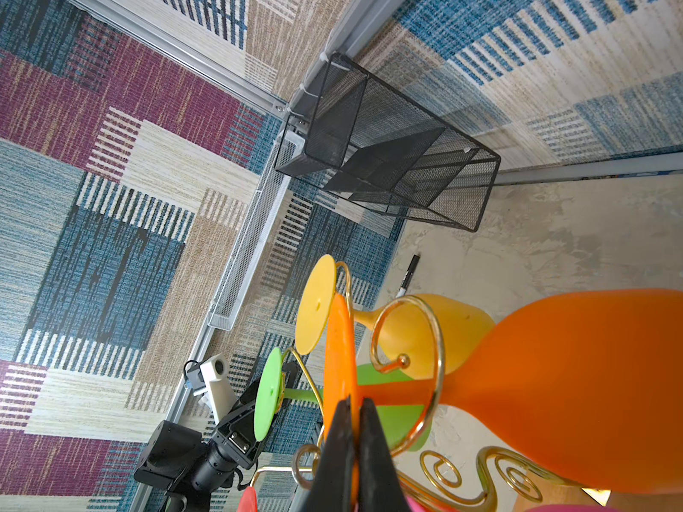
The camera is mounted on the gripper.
### Work out how far the spot at column 287, row 264 is from the camera's viewpoint. Measure in cm.
79.3 centimeters

### How far are the spot at column 491, row 82 and the spot at column 260, row 107 from each other? Measure in cm.
53.0 centimeters

### From the spot at column 146, row 347, how far is the spot at column 287, row 264? Measure in cm.
37.3 centimeters

### The spot at column 86, row 390 is how far from the spot at column 495, row 157? Measure in cm.
95.3 centimeters

### Quick one: depth of the spot at column 664, row 106? Measure in cm.
29.5 centimeters

### depth of the spot at column 260, row 107
Measure in cm.
70.5 centimeters

### How far is the spot at column 495, row 157 from where the picture was taken? Measure in cm.
45.5 centimeters

### Measured from the camera, is the spot at column 146, row 347 farther than the spot at column 491, row 82?
yes

